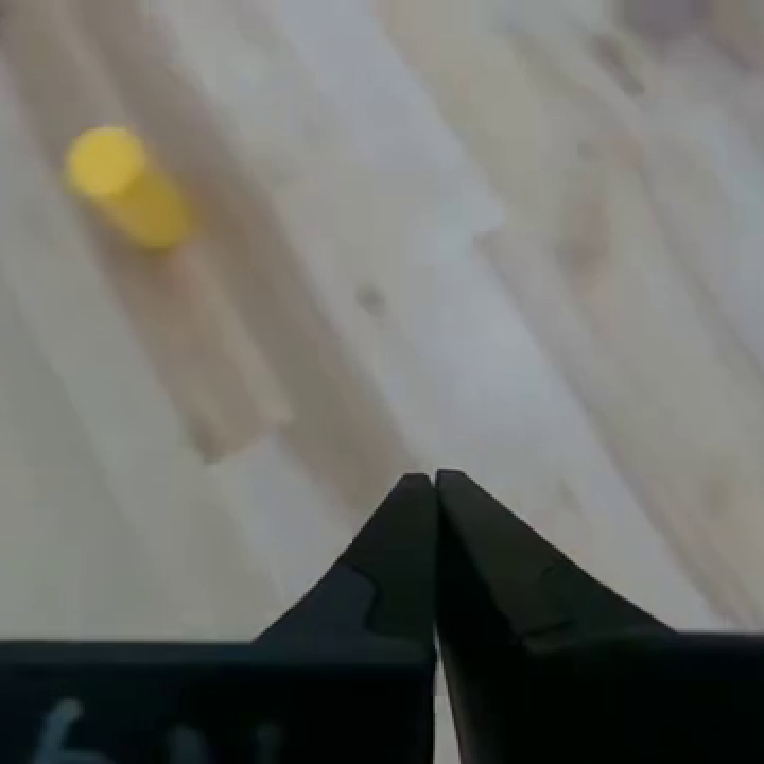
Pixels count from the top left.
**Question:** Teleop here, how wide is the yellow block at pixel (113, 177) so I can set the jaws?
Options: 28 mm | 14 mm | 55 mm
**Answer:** 28 mm

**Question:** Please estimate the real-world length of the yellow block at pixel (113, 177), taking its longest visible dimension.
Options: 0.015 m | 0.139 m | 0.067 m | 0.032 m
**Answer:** 0.067 m

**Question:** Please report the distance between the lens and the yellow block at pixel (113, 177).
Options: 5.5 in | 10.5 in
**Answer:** 10.5 in

